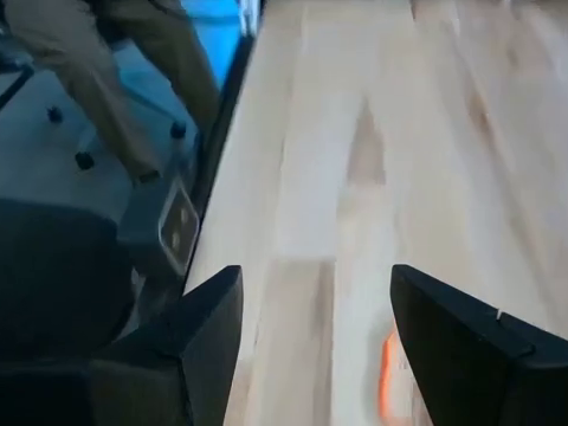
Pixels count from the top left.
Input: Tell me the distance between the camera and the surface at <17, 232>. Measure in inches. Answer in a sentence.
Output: The surface at <17, 232> appears at a camera distance of 21.6 inches.
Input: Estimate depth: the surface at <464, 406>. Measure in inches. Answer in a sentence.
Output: The picture puts the surface at <464, 406> at a depth of 2.8 inches.
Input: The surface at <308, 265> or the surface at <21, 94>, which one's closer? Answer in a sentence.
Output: Measured from the camera, the closer of the surface at <21, 94> and the surface at <308, 265> is the surface at <308, 265>.
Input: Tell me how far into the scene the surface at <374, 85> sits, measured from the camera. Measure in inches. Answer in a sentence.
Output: From the viewpoint of this photo, the surface at <374, 85> is 14.7 inches away.
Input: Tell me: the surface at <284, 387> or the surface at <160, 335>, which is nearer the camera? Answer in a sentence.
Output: Of the surface at <284, 387> and the surface at <160, 335>, the lower depth value goes to the surface at <160, 335>.
